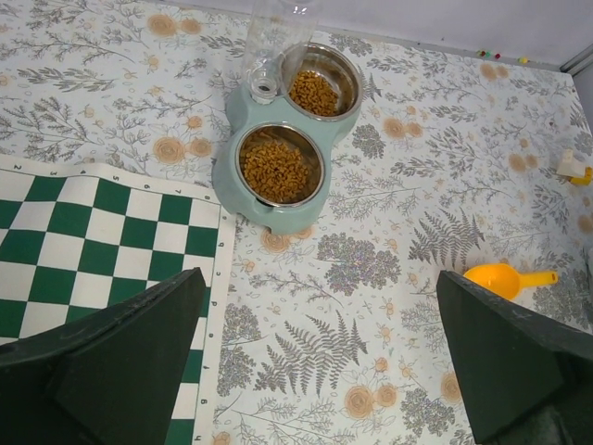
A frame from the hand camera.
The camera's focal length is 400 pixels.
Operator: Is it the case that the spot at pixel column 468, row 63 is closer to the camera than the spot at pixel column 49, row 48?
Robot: No.
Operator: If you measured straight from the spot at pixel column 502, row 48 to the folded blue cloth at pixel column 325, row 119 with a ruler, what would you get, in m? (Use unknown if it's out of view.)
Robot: unknown
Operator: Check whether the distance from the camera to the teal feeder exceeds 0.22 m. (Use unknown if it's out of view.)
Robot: Yes.
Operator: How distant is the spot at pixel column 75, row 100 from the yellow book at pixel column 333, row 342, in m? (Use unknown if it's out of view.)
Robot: unknown
